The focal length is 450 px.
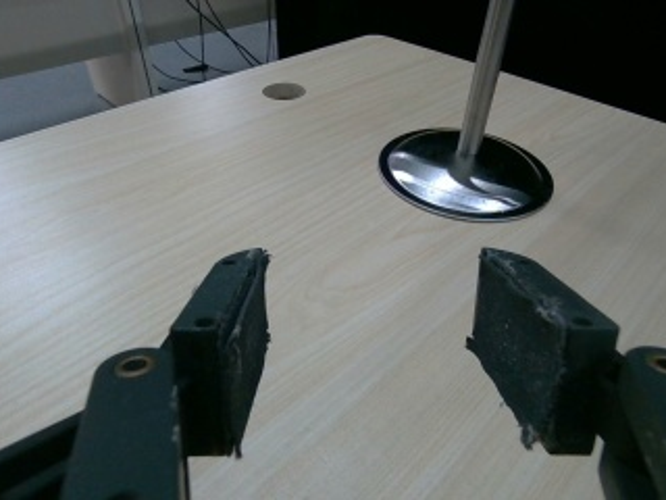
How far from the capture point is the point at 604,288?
0.29 meters

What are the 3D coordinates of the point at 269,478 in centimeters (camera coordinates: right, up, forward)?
(-2.8, -10.1, 19.9)

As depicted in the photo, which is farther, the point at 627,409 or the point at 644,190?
the point at 644,190

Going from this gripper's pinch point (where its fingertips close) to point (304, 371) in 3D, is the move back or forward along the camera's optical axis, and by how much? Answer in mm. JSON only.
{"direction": "forward", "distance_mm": 126}

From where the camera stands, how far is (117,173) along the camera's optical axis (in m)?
0.38

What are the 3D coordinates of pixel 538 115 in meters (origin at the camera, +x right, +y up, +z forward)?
(0.222, 0.145, 0.486)

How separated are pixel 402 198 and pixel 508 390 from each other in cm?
28.5

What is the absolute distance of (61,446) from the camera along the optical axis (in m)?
0.06

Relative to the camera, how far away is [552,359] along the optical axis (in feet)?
0.23

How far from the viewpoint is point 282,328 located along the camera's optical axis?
261mm

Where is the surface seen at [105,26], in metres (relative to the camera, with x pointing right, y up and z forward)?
(-0.734, 0.721, 1.449)

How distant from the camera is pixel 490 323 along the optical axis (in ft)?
0.31

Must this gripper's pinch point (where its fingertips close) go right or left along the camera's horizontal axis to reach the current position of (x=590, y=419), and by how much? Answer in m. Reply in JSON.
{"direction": "right", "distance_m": 0.031}

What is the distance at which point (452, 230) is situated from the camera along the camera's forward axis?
333mm

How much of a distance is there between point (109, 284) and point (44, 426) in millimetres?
93

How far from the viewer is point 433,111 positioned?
48.9cm

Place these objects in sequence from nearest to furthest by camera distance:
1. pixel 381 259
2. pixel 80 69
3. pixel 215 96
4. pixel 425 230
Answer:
pixel 381 259
pixel 425 230
pixel 215 96
pixel 80 69

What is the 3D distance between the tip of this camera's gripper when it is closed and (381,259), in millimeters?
195

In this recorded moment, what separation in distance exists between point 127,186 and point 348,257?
7.56 inches

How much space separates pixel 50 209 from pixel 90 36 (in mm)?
1401

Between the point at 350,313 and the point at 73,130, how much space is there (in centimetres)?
33.9

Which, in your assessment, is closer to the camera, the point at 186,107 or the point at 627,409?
the point at 627,409

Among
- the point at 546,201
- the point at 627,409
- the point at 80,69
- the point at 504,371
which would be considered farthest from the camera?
the point at 80,69

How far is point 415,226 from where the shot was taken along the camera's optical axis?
0.34 meters

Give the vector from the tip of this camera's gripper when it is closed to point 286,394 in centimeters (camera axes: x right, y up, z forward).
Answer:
(-3.4, -6.6, 11.5)

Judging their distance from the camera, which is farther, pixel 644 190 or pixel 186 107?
pixel 186 107

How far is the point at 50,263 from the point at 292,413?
7.61 inches
